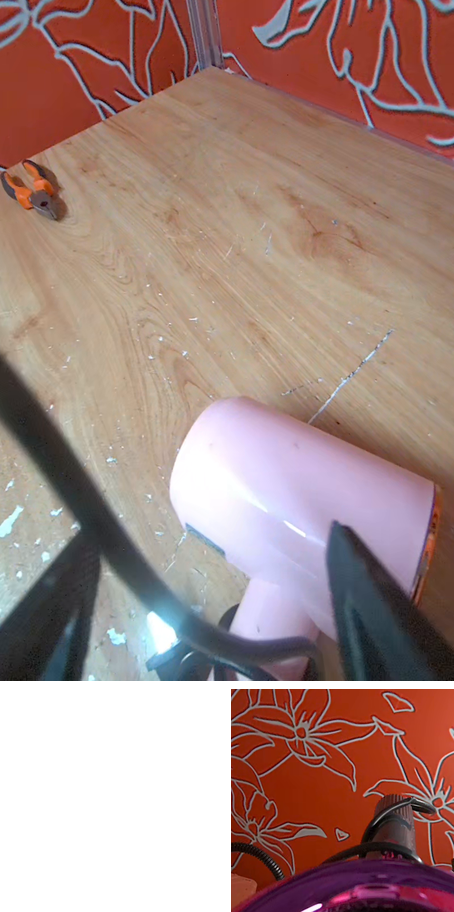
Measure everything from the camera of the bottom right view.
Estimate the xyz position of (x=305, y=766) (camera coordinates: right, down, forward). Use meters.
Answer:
(-0.096, -0.086, 0.784)

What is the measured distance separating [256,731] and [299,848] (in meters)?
0.327

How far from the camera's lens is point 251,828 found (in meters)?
0.853

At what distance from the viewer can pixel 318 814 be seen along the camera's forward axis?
0.803 metres

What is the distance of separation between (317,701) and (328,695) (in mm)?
34

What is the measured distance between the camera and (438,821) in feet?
2.420

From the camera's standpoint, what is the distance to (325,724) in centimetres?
75.1

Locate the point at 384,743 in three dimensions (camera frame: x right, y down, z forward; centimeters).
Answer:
(11.4, -13.9, 72.8)

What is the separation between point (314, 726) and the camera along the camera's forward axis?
75.7 cm

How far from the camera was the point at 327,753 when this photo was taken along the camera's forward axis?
30.11 inches

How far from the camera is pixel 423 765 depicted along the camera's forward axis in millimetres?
718

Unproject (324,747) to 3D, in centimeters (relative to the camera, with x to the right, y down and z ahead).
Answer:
(-4.2, -13.2, 76.3)

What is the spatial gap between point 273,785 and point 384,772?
0.314 metres

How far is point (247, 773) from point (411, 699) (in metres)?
0.488

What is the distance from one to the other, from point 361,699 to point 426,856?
0.437m

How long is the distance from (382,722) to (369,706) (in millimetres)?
50

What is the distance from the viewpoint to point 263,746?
797 mm

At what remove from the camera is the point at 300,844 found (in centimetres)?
83.2
